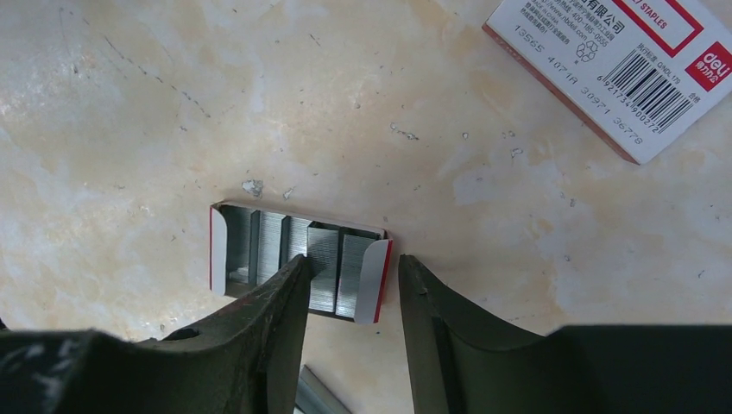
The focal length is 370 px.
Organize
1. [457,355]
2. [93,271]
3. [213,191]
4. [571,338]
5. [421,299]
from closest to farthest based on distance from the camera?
[571,338] → [457,355] → [421,299] → [213,191] → [93,271]

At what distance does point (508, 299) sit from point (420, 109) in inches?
3.28

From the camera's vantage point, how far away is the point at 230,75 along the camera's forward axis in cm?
13.9

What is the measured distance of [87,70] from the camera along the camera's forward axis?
0.477ft

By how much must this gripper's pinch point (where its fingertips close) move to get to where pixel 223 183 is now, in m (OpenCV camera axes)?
(-0.055, -0.031, 0.003)

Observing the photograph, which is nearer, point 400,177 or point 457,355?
point 457,355

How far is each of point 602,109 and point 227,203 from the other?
0.14m

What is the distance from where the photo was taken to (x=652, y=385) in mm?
31

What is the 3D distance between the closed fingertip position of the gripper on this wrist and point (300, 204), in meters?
0.03

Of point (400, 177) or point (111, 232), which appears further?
point (111, 232)

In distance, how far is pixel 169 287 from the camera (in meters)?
0.17

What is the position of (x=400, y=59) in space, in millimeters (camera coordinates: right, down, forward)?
(12, -52, 129)

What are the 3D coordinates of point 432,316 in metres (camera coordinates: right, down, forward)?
(0.015, 0.024, 0.083)

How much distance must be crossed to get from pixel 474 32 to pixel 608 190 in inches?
2.88

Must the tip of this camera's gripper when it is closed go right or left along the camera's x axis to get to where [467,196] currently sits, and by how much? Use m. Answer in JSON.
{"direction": "right", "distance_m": 0.042}

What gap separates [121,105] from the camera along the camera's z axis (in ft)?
0.49

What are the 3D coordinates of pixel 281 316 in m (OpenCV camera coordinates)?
(-0.021, 0.026, 0.092)

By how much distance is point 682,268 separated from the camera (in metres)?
0.14

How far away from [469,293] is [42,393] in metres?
0.14

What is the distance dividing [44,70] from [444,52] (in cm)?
15.7

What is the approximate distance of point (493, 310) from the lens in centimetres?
15.3

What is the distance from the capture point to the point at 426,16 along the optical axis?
0.12 meters

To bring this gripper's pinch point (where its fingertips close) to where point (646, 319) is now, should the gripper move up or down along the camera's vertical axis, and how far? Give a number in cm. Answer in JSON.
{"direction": "down", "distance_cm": 2.3}

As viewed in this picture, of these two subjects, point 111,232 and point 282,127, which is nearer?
point 282,127

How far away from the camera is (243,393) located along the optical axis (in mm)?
62

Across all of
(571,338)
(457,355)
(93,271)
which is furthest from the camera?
(93,271)

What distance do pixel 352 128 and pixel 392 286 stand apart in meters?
0.07
